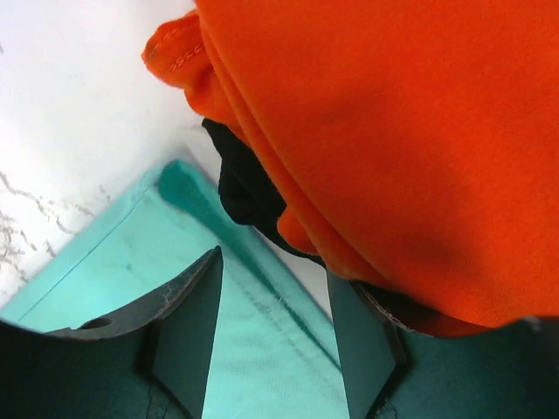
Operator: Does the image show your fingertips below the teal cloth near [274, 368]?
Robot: no
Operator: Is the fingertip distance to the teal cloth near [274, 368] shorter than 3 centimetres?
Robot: no
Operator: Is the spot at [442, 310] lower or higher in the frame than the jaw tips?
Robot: lower
